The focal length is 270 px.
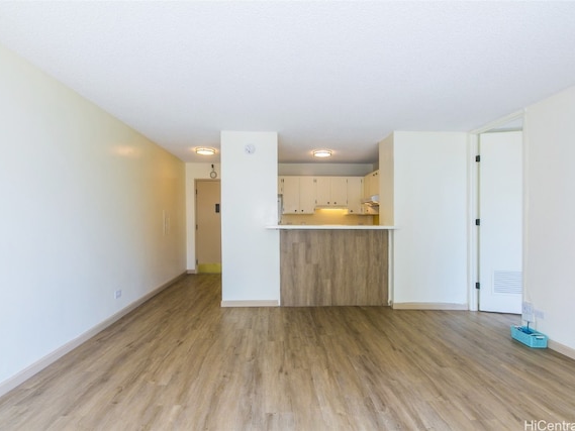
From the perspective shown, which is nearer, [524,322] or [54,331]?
[54,331]

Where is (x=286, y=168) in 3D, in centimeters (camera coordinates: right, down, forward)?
(-3, -106, 612)

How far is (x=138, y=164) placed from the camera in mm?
3830

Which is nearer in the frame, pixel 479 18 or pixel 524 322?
pixel 479 18

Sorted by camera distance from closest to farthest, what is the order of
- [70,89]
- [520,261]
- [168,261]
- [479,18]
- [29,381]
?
[479,18] → [29,381] → [70,89] → [520,261] → [168,261]

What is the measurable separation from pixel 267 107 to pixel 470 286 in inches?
140

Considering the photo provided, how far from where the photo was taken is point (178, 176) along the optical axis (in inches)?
217

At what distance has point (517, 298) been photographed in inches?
141

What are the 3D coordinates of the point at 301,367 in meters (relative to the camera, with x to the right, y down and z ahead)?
(0.11, 1.25, 2.24)

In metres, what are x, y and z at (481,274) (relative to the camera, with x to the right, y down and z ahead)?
(2.59, 0.78, 3.68)

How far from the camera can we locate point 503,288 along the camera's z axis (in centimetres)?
362

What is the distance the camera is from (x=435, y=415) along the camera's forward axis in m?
1.71

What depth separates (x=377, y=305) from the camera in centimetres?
395

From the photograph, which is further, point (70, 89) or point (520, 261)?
point (520, 261)

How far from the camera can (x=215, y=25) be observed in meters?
1.65

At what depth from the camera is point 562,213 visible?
8.33 feet

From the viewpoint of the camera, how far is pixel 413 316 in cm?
353

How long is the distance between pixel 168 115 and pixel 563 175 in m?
4.03

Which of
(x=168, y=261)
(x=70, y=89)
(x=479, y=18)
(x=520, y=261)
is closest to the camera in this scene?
(x=479, y=18)

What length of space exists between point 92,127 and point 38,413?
2.49 metres

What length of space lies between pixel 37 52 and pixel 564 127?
14.4 feet

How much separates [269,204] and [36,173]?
243cm

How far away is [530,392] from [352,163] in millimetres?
4724
